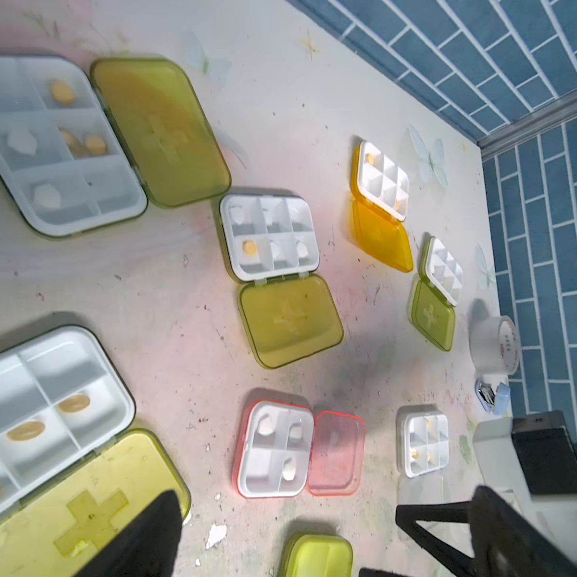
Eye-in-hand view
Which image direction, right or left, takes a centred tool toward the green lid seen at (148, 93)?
Left
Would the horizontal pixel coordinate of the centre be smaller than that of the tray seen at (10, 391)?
No
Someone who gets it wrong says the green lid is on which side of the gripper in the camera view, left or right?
Right
